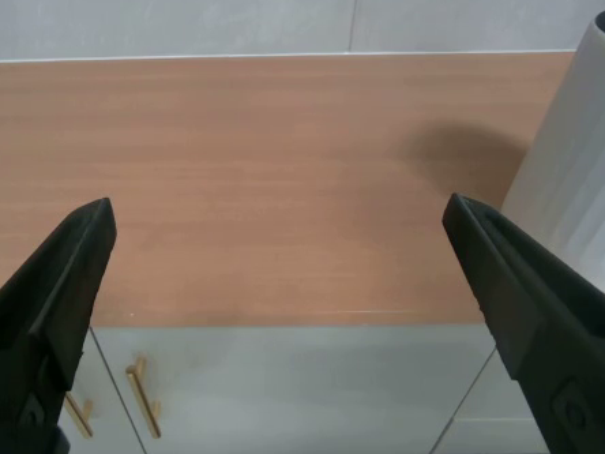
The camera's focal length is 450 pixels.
> Tell me the distance from the camera to the spot at pixel (427, 329).
approximately 390 mm
> Checking: how far is the spot at pixel (600, 131) from the spot at pixel (349, 72)?
approximately 477 mm
> How far off is the spot at pixel (94, 64) from whoever took this picture?
approximately 753 mm
> how much farther is the spot at pixel (353, 128) compared to the spot at pixel (600, 131)
approximately 276 mm
> Let me know the depth of the spot at pixel (349, 72).
approximately 760 mm
